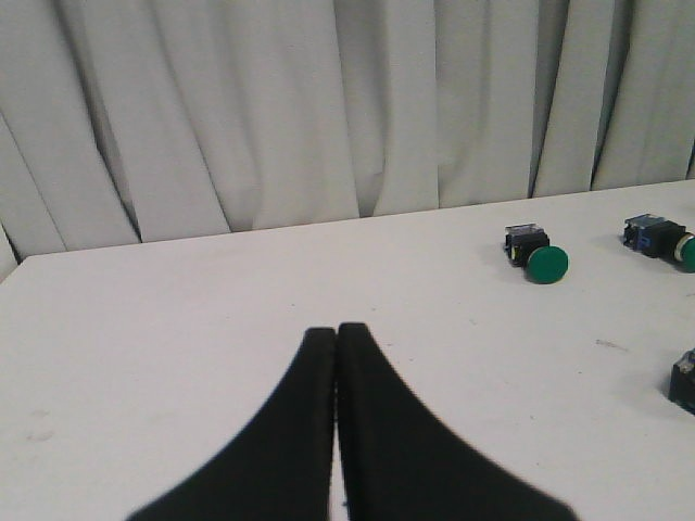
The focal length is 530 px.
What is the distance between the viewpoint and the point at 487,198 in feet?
2.252

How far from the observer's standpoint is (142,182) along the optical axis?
0.626 m

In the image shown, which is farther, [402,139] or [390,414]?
[402,139]

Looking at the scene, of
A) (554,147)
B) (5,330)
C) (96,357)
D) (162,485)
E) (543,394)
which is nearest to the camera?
(162,485)

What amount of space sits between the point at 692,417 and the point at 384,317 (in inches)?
9.39

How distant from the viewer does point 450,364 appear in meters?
0.420

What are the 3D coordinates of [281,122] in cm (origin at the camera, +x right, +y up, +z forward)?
(-7.5, 13.1, 60.8)

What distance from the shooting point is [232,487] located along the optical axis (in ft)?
0.211

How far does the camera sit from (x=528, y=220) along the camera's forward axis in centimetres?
63.8

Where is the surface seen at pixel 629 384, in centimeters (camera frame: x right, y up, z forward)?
(20.1, -10.6, 38.3)

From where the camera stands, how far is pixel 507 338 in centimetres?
44.3

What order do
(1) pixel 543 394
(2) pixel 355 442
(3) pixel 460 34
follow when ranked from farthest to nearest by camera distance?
(3) pixel 460 34, (1) pixel 543 394, (2) pixel 355 442

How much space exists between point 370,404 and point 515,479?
26 mm

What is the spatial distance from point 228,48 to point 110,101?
13.9 centimetres

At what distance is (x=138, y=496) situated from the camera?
0.335m

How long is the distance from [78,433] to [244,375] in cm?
12.4

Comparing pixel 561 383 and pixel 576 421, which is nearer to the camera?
pixel 576 421

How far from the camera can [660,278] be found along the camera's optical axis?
0.507m

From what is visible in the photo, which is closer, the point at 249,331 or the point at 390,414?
the point at 390,414

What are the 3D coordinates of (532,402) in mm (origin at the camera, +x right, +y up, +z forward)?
(130, -116, 377)

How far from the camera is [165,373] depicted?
44.3cm

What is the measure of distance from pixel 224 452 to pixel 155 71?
567 mm

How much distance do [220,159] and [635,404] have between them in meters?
0.483
